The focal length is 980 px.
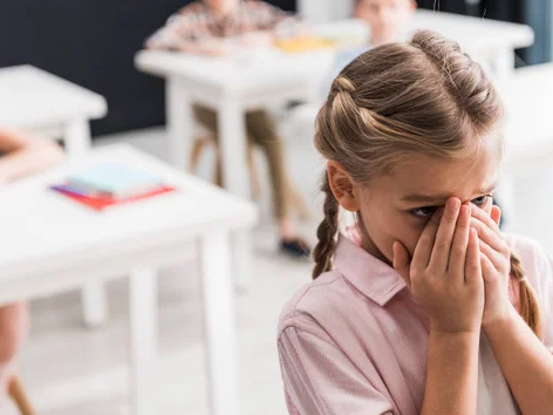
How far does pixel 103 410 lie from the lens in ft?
8.38

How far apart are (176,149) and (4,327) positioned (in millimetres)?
1386

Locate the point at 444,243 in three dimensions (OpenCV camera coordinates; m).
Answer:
(0.15, 0.03, 0.86)

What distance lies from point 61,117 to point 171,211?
36.5 inches

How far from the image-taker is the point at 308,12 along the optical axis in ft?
17.9

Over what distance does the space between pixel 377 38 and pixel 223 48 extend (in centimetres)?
72

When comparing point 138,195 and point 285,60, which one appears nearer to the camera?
point 138,195

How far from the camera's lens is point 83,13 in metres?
4.93

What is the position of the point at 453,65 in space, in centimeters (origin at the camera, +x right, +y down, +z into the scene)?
(16, -13, 90)

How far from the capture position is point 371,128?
887 mm

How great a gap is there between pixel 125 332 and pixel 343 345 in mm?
2127

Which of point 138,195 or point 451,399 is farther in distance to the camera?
point 138,195

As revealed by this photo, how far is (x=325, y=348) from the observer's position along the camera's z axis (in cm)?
92

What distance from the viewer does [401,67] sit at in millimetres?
887

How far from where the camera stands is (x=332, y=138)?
3.11ft

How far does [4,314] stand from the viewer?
85.5 inches

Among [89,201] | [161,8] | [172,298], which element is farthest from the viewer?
[161,8]

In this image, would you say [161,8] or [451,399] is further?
[161,8]

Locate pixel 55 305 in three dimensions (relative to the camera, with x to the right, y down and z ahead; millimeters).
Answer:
(-714, 317, 3208)

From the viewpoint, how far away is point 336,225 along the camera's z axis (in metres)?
1.07

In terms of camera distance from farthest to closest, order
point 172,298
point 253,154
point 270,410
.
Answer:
point 253,154 > point 172,298 > point 270,410

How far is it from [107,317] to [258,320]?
48 cm

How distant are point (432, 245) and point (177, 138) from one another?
2629mm
